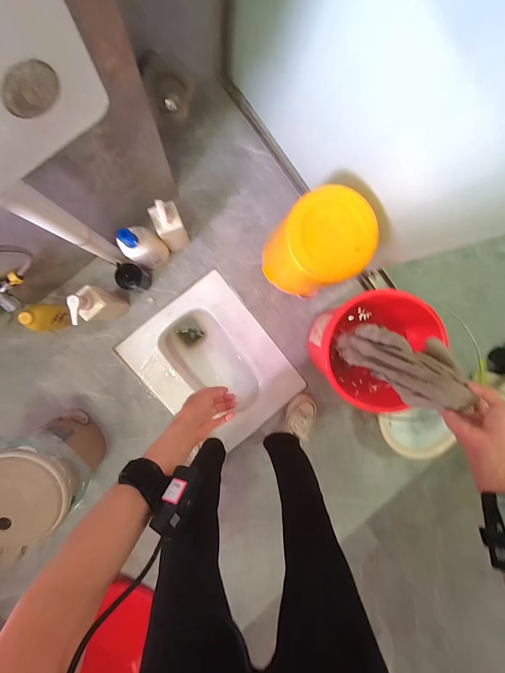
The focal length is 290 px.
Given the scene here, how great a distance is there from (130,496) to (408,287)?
1.177 metres

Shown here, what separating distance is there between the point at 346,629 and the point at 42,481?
705 mm

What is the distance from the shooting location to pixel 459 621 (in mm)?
735

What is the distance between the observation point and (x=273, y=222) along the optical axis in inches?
39.06

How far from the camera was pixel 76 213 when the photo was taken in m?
0.656

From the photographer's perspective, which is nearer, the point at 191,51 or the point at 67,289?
the point at 191,51

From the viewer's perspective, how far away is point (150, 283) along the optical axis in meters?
0.945

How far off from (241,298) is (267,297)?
8.8 cm

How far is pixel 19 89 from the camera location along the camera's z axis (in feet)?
0.851

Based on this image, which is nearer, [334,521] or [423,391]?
[423,391]

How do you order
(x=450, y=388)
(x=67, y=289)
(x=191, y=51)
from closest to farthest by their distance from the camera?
(x=450, y=388) → (x=191, y=51) → (x=67, y=289)

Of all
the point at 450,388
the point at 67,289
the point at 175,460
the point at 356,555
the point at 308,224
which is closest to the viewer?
the point at 175,460

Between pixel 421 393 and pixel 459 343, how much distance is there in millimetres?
884

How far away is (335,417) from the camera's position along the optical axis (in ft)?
3.522

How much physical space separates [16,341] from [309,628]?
109.3 centimetres

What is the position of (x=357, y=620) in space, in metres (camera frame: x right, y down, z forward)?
(0.165, 0.449, 0.456)

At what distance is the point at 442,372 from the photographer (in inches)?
18.34

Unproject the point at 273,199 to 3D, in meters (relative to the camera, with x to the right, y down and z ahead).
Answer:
(0.072, -0.469, 0.990)

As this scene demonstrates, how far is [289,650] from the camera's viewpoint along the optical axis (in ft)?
1.467

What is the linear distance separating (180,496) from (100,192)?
0.661 meters

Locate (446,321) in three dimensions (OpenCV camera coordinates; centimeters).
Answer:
(80.4, -6.3, 119.4)

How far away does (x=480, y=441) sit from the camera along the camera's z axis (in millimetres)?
371
